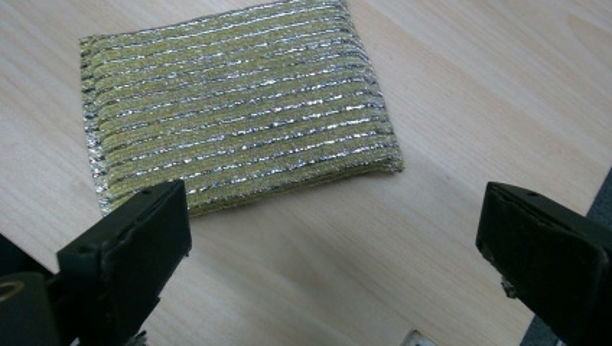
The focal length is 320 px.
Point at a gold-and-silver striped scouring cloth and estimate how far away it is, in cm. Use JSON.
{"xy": [234, 104], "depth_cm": 14.6}
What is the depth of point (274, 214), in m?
0.14
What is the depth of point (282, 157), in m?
0.14
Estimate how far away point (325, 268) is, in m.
0.14
